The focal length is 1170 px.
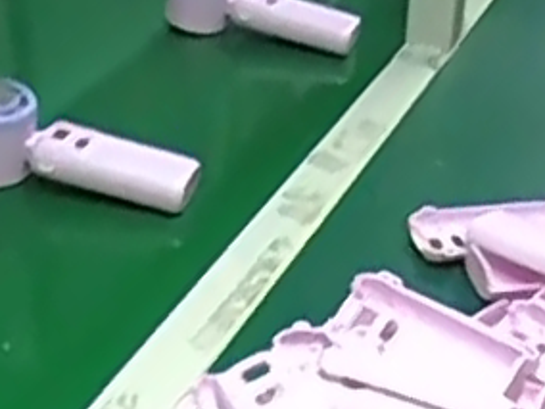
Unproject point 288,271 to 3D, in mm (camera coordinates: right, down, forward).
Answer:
(10, 41, 723)

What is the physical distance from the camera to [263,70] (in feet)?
3.22

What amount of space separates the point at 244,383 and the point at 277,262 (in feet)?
0.56

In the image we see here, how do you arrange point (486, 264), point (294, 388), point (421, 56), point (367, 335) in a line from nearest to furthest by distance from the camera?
1. point (294, 388)
2. point (367, 335)
3. point (486, 264)
4. point (421, 56)

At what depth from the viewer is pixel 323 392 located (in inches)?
21.79

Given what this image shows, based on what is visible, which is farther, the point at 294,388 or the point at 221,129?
the point at 221,129

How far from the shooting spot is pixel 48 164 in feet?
2.52

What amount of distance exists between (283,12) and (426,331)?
1.431ft

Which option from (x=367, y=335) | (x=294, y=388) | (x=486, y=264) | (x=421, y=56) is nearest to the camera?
(x=294, y=388)

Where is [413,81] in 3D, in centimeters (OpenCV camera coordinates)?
(11.2, -9.8, 92.5)

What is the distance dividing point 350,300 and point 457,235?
0.438 ft

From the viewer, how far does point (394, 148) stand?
0.82m

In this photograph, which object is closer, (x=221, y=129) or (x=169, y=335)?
(x=169, y=335)

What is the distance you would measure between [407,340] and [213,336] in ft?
0.37

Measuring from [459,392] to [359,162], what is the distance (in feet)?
0.88

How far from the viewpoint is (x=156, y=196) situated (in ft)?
2.49

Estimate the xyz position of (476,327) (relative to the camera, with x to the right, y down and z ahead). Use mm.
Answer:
(107, 64, 605)

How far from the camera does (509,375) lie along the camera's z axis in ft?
1.88

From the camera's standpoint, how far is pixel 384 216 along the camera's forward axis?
76.4cm

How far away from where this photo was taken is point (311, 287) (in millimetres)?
698

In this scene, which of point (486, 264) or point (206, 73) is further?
point (206, 73)

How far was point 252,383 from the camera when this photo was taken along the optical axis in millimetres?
556

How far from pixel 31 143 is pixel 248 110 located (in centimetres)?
26.3
